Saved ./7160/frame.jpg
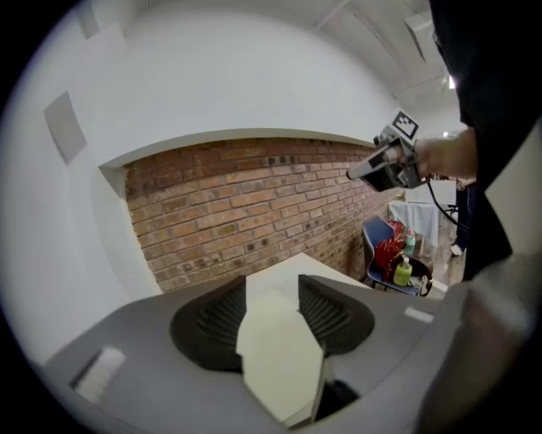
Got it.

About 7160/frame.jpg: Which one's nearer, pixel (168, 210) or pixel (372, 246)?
Pixel (168, 210).
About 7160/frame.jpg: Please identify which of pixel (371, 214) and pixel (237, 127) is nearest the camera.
Pixel (237, 127).
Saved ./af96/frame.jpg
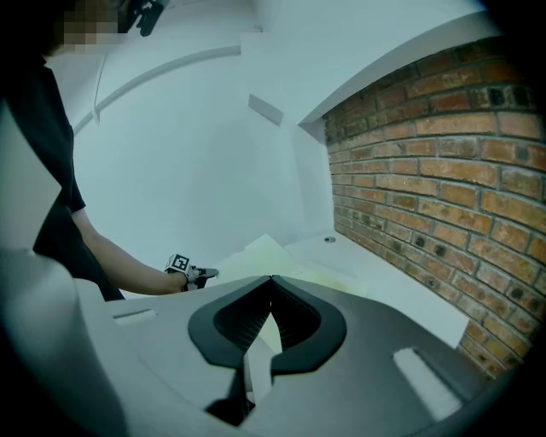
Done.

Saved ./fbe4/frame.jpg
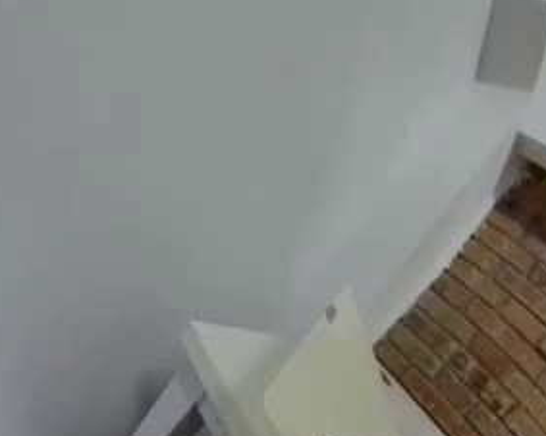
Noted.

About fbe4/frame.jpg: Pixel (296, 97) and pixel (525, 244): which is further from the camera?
Pixel (525, 244).
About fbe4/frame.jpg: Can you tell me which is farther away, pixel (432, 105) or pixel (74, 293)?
Pixel (432, 105).
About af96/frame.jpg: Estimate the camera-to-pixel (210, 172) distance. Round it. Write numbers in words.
Seventy-two centimetres.
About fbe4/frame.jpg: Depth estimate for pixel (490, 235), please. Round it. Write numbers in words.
Sixty-seven centimetres.
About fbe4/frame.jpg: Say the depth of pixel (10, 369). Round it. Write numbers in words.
Thirty-five centimetres.
